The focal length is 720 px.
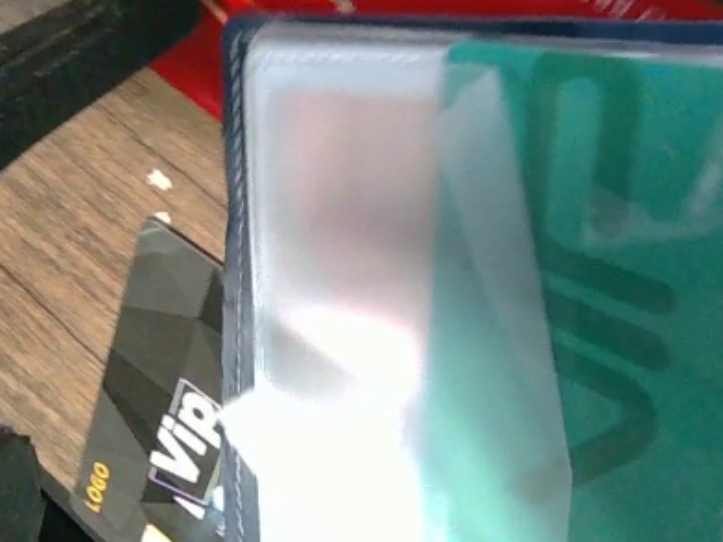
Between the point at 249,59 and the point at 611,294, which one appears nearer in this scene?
the point at 611,294

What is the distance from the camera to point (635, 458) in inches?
3.04

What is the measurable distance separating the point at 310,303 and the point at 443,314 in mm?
21

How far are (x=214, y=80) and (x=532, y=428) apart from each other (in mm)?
77

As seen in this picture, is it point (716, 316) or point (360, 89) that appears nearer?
point (716, 316)

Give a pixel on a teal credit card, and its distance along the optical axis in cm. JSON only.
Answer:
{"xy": [696, 303], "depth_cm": 6.9}

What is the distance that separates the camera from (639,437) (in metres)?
0.08

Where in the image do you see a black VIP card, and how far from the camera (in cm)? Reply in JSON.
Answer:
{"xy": [152, 459], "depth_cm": 16.0}

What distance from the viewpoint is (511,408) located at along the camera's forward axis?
8.7 centimetres

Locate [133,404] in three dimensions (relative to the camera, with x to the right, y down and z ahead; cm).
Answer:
(-5.0, 2.9, 15.8)

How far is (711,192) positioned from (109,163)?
11.2 cm

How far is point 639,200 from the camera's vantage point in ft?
0.23

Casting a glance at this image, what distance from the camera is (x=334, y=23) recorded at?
95 mm

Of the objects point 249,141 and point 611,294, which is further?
point 249,141

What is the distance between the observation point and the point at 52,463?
0.18 m

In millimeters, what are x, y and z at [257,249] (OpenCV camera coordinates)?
(-15, -3, 106)

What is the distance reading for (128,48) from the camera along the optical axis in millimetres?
107

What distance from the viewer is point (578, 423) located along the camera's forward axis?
0.267 ft
